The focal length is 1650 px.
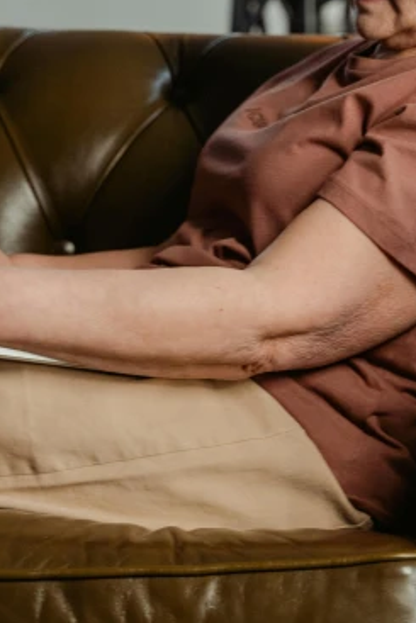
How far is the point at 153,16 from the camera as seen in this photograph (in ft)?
20.2

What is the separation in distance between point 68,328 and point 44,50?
66 cm

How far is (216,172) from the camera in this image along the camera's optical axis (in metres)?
1.67

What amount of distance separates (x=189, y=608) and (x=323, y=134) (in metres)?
0.48

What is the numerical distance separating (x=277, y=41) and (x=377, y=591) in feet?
2.76

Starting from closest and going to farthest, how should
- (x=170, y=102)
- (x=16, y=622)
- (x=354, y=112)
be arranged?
(x=16, y=622), (x=354, y=112), (x=170, y=102)

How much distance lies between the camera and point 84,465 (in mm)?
1468

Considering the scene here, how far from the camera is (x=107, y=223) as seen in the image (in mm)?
1915

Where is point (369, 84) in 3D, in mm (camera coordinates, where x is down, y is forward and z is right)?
(-217, 1566, 154)

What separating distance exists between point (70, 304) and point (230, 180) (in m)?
0.29

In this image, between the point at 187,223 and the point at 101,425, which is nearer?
the point at 101,425

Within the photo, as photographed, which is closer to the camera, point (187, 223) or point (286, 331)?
point (286, 331)

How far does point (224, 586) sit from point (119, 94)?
2.60 ft

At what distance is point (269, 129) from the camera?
1.65m

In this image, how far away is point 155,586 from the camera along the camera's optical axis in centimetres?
130

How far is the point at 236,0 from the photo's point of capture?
12.8ft

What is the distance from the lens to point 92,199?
6.31ft

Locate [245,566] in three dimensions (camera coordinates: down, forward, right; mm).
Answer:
(199, 1309, 29)

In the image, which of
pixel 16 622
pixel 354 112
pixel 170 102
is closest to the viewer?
pixel 16 622

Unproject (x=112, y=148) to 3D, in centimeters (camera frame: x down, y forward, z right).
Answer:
(-19, 192, -11)

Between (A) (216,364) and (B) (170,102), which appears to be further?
(B) (170,102)

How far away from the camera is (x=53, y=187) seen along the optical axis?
6.33 ft

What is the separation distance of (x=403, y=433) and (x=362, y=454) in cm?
4
